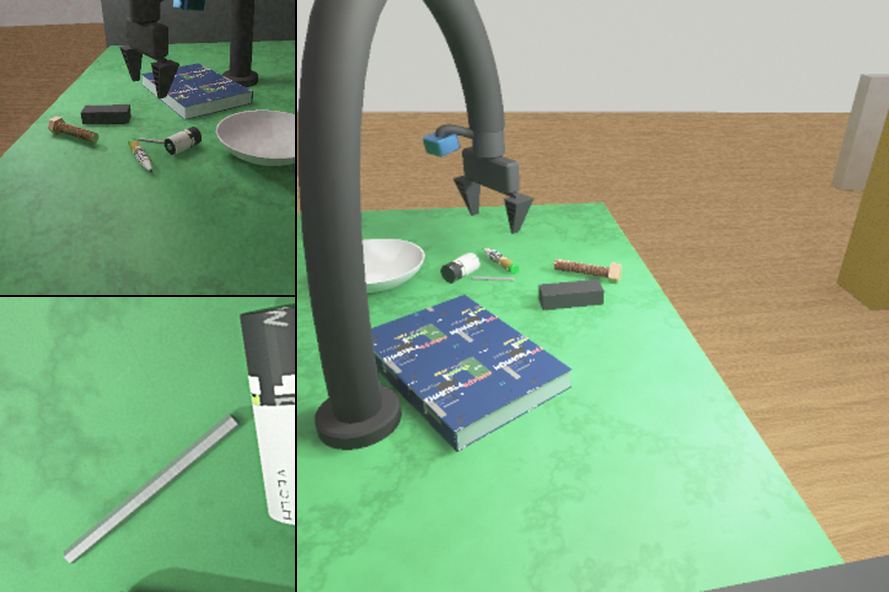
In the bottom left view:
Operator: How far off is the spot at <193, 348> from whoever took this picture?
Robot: Around 8.8 inches
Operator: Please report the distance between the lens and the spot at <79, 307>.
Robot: Around 8.8 inches
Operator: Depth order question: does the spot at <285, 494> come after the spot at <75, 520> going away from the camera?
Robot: No
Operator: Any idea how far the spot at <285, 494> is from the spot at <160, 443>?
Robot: Around 1.9 inches
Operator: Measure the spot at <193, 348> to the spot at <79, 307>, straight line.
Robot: Around 1.5 inches
